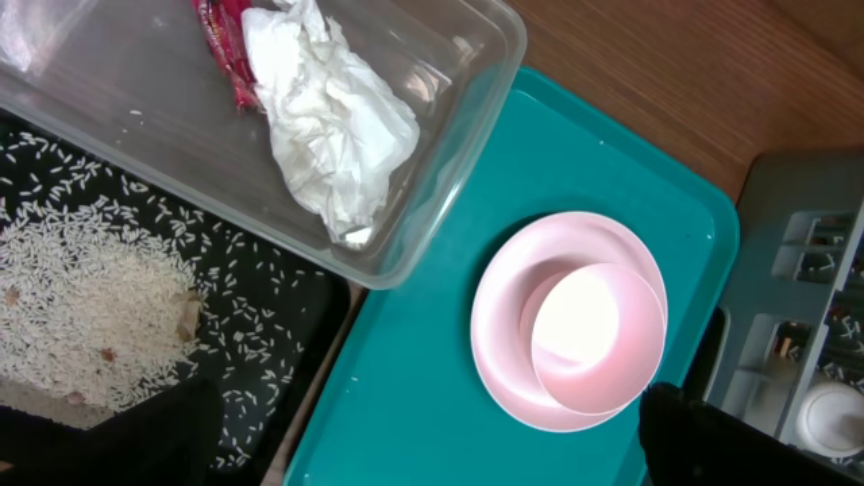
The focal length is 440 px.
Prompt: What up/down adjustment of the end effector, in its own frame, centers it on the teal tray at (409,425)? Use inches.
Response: Shift 8.6 inches down.

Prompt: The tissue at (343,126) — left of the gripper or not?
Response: yes

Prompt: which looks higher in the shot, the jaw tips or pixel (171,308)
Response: Pixel (171,308) is higher in the shot.

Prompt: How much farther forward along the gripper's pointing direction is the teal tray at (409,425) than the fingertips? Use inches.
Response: Roughly 7.3 inches.

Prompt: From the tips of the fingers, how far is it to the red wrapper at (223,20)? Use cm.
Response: Around 27.9 centimeters, I'd say.

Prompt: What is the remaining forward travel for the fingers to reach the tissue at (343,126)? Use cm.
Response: Around 23.4 centimeters to go.

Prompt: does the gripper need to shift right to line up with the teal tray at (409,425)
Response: no

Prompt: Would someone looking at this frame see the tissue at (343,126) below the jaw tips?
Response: No.

